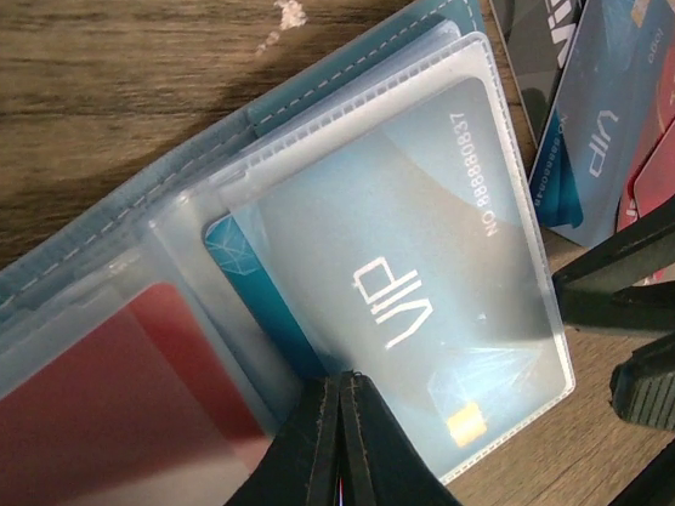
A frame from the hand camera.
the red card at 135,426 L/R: left
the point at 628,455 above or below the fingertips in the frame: below
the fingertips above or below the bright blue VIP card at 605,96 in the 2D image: below
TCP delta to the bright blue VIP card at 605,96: 8 centimetres right; 5 centimetres up; 8 centimetres forward
